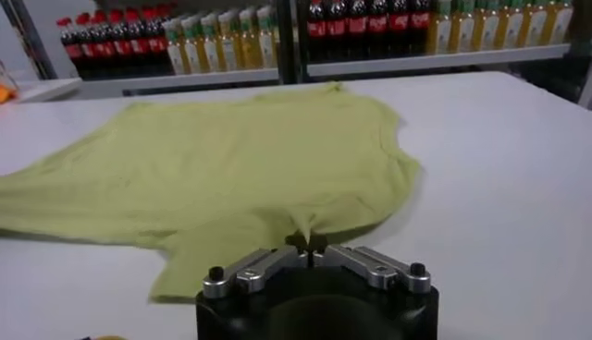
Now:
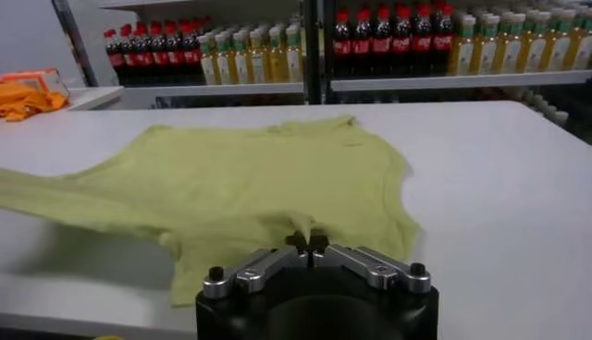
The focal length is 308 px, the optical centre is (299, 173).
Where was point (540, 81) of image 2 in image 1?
[519, 57]
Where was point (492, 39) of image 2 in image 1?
[470, 15]
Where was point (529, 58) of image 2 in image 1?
[507, 34]
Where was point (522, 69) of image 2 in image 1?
[500, 46]
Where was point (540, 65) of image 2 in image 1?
[518, 40]
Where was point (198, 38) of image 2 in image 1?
[163, 24]
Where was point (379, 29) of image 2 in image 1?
[355, 8]
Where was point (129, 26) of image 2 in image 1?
[86, 14]
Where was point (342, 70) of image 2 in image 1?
[318, 54]
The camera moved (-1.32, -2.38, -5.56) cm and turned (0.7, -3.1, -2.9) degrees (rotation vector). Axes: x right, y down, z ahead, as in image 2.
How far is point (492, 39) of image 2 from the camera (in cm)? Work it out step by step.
Same point in image 1: (470, 15)
Lens distortion: small
With the camera's turn undone = (470, 15) rotated by (-0.7, 3.1, 2.9) degrees = (499, 24)
Shift in y = 24 - 39 = -15 px
Pixels from centre = 24 - 173 = -149 px
Depth = (focal length * move down - pixels from centre * move ahead) / shift = (308 * (-2.38) - (-149) * (-5.56)) / (-15) = (-733.04 - 828.44) / (-15) = -1561.48 / (-15) = 104.1 cm
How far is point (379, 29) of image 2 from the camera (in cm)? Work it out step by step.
Same point in image 1: (355, 8)
Lens distortion: small
With the camera's turn undone = (355, 8) rotated by (-0.7, 3.1, 2.9) degrees = (380, 14)
Shift in y = 14 - 29 = -15 px
Pixels from centre = 14 - 173 = -159 px
Depth = (focal length * move down - pixels from centre * move ahead) / shift = (308 * (-2.38) - (-159) * (-5.56)) / (-15) = (-733.04 - 884.04) / (-15) = -1617.08 / (-15) = 107.8 cm
